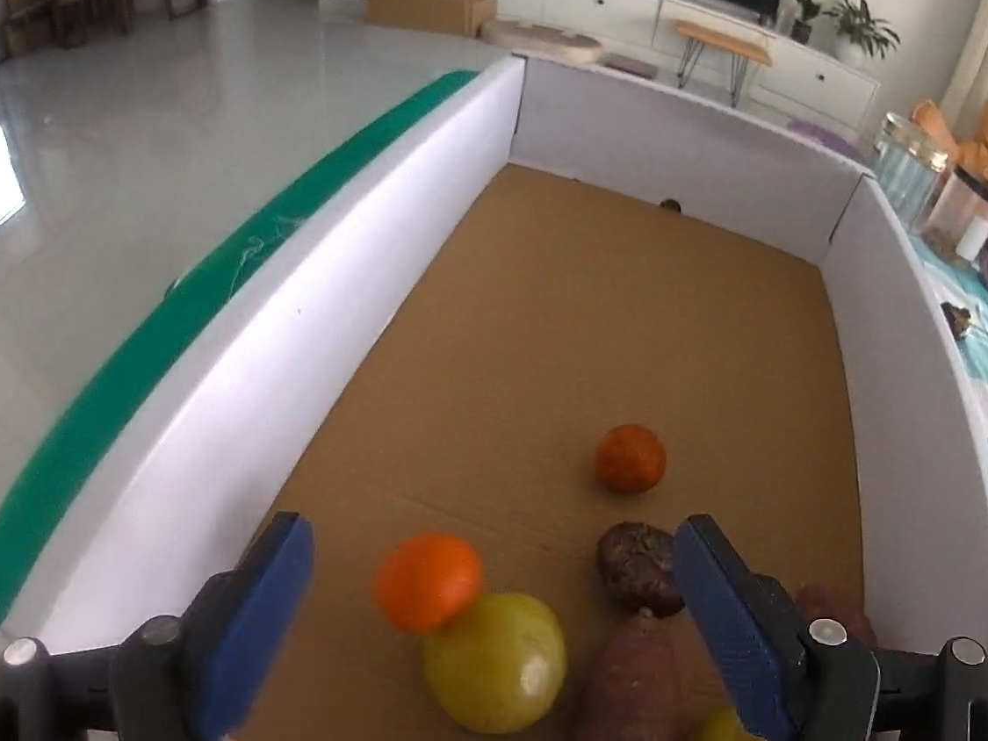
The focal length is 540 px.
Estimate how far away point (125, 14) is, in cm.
244.7
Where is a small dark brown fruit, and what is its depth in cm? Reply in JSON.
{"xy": [636, 551], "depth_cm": 19.9}
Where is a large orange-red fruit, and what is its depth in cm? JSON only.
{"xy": [631, 460], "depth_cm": 22.6}
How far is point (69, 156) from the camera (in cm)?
152.9
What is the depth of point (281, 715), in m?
0.161
